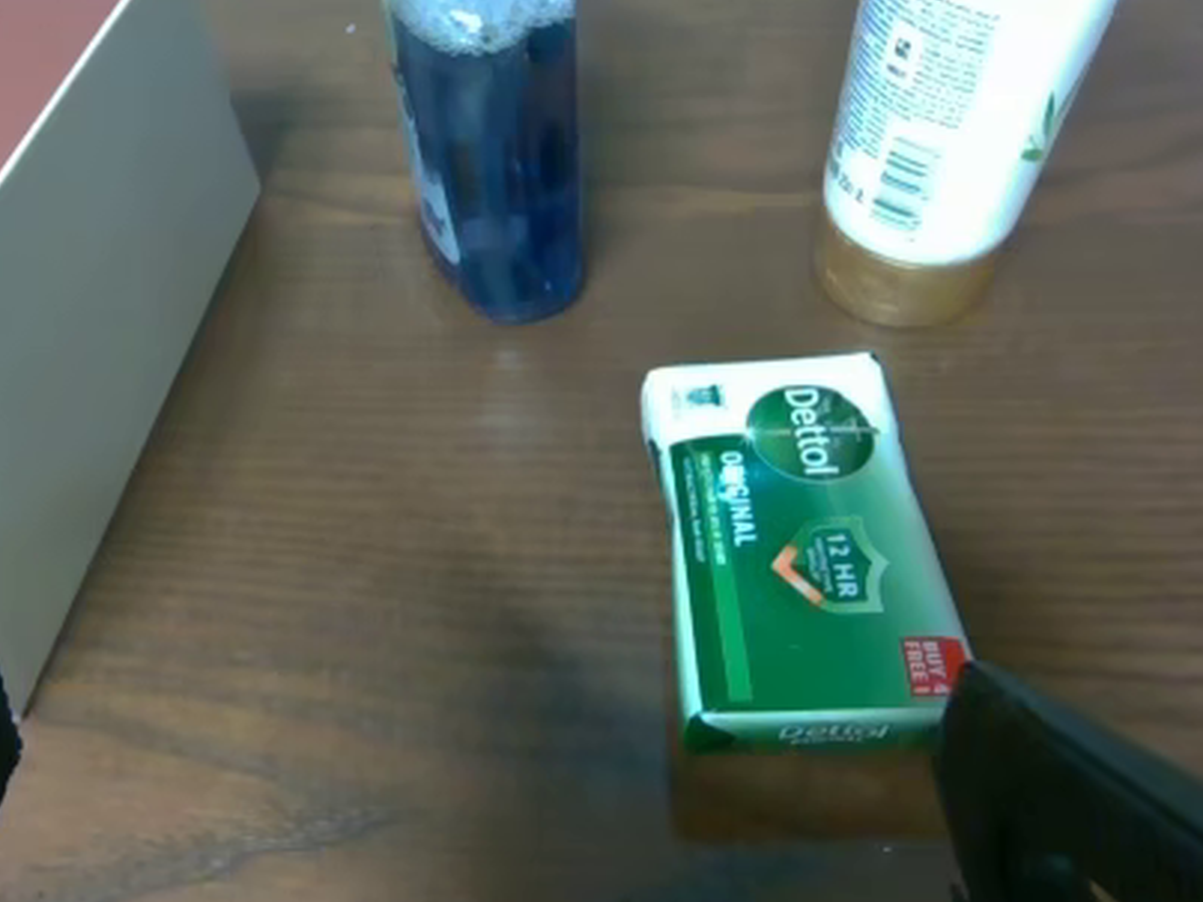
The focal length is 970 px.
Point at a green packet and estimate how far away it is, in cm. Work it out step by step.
Position in the image: (822, 652)
Edge pixels: (674, 570), (929, 538)
Size in pixels = √((929 − 674)² + (570 − 538)²) = 257 px
Physical size ≈ 5.0 cm
Depth = focal length × physical size / size in pixels = 970 × 5.0 / 257 = 18.9 cm
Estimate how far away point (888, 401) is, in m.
0.212
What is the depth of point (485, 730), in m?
0.207
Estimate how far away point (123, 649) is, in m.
0.229
